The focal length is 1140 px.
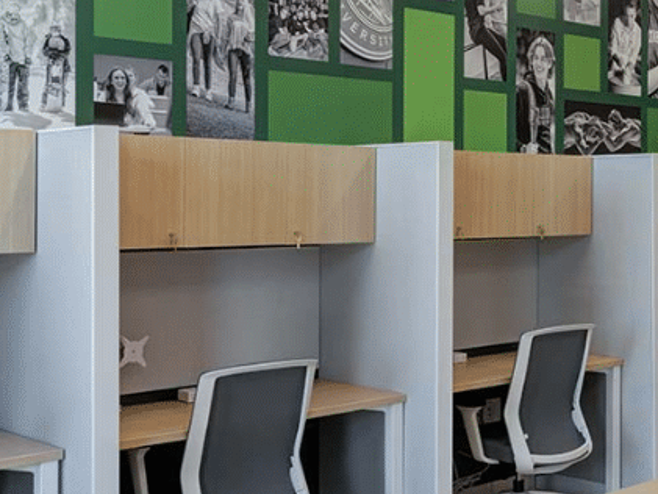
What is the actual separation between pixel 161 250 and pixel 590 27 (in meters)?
2.89

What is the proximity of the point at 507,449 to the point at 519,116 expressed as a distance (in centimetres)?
181

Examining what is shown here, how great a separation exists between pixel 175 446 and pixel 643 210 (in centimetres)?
236

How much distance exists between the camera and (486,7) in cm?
576

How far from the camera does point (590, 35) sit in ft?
20.4

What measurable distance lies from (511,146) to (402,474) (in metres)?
1.95

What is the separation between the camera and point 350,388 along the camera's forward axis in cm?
489

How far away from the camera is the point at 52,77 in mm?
4496

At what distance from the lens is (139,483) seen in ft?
14.0

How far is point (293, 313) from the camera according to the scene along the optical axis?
5.15 m

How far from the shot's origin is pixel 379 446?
15.7 ft

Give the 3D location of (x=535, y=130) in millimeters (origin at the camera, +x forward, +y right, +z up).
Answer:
(5973, 1094, 618)

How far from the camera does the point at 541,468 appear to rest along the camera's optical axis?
4951 mm

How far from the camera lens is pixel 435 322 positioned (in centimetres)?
454

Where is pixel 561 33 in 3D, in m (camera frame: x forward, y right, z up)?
(6.10, 1.27, 1.17)

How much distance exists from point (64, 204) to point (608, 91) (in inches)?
137

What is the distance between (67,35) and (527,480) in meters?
2.79

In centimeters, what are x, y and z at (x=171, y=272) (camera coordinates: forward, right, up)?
(480, -59, -10)
